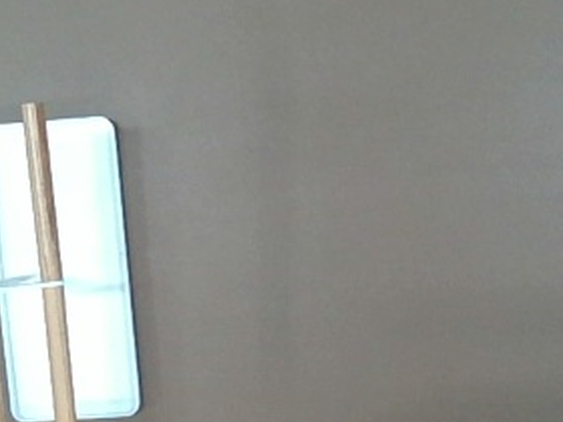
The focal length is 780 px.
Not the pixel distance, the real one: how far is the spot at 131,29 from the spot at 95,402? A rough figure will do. 30 centimetres
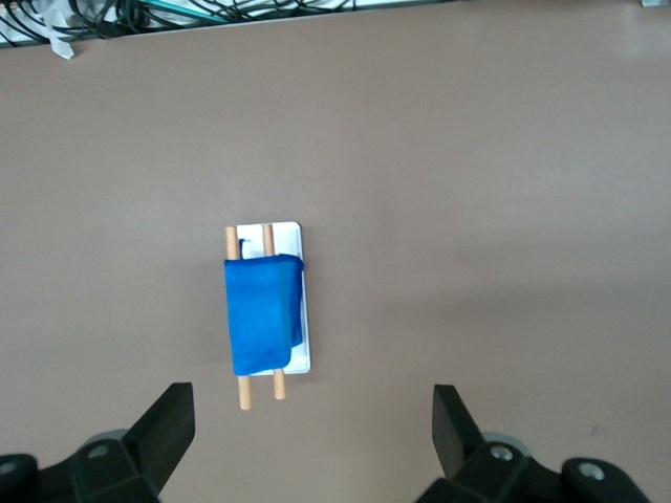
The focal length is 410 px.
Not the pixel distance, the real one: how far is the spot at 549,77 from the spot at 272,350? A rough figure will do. 58 centimetres
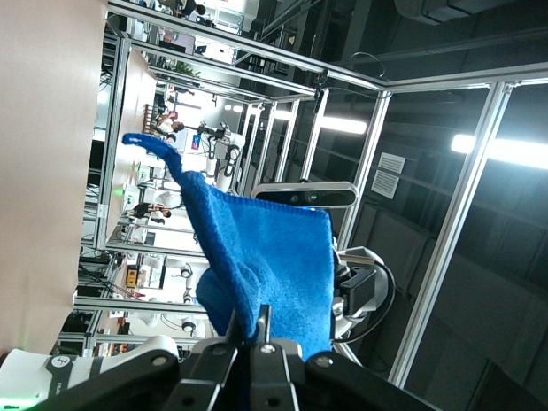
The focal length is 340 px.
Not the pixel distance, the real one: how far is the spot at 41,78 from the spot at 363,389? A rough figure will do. 92 centimetres
